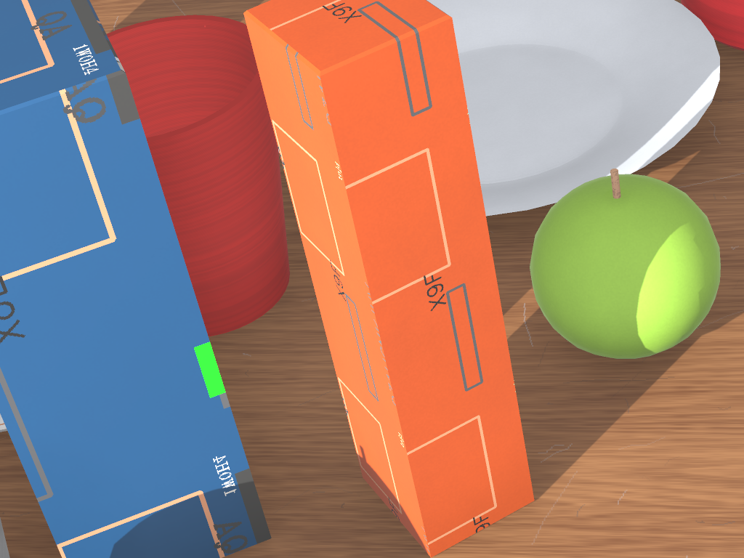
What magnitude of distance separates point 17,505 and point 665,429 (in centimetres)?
21.6

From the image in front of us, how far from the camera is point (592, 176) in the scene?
2.033 feet

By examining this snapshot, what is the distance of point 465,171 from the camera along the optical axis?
0.437 metres

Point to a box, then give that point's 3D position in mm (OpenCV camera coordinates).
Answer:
(398, 253), at (7, -7, 440)

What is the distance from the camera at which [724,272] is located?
0.586 meters

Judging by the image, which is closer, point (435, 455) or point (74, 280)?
point (74, 280)

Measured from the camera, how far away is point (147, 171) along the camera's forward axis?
1.431ft

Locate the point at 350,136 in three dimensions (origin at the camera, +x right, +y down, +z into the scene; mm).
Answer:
(-5, -35, 413)

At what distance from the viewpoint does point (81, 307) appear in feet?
1.483

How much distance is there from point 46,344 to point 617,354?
19.0 cm

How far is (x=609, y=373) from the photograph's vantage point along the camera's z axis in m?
0.555

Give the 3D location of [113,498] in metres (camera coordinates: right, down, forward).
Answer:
(-0.076, 0.065, 0.492)

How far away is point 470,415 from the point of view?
1.583 feet

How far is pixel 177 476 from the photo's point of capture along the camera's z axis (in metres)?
0.496

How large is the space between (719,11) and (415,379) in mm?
294

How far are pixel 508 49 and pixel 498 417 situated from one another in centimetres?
27.4

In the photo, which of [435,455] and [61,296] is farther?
[435,455]

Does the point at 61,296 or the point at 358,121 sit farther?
the point at 61,296
